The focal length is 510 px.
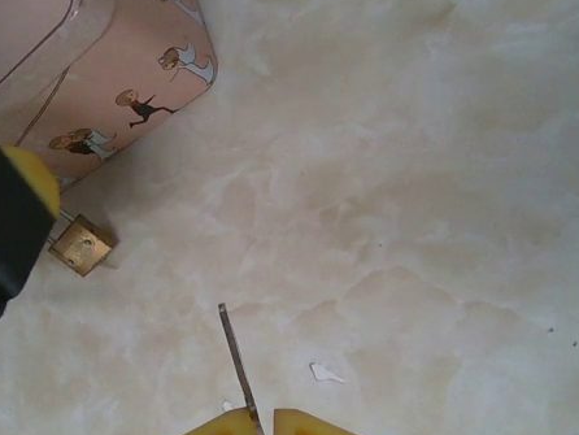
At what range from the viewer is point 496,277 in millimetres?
188

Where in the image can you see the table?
(465,162)

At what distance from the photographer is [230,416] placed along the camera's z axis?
85 millimetres

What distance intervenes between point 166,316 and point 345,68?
150 millimetres

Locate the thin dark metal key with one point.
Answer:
(239,370)

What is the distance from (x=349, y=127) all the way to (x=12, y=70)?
0.146 meters

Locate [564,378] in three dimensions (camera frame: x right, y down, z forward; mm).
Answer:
(92, 54, 173)

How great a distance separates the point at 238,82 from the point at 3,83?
107 millimetres

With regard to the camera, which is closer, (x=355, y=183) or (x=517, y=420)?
(x=517, y=420)

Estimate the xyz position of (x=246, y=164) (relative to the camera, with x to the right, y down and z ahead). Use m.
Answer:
(-0.021, -0.026, 0.250)

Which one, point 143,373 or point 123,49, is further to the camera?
point 143,373

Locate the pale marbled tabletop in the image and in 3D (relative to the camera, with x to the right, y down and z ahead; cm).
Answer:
(465,124), at (6.7, -3.6, 20.2)

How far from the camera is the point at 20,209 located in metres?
0.191

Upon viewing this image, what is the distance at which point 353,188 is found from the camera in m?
0.220

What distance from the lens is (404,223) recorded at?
20.8cm

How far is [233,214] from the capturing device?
0.819ft

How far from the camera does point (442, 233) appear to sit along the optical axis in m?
0.200

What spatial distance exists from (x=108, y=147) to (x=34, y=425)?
0.179 meters

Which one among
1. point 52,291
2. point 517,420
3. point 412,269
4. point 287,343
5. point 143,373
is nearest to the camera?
point 517,420

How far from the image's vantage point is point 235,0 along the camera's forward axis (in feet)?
0.877
